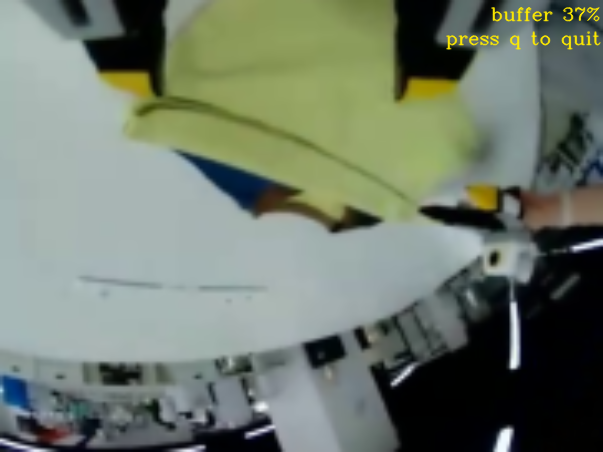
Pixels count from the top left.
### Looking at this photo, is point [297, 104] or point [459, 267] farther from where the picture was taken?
point [459, 267]

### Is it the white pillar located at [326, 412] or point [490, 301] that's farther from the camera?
point [490, 301]

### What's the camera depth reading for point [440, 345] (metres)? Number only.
5.07

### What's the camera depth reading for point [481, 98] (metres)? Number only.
0.23

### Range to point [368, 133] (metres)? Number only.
0.21

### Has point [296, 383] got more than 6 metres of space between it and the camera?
nope

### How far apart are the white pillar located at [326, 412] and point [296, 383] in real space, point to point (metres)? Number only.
0.48

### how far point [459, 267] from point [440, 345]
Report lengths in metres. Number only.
5.18

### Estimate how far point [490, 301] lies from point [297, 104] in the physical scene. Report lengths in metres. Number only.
6.28

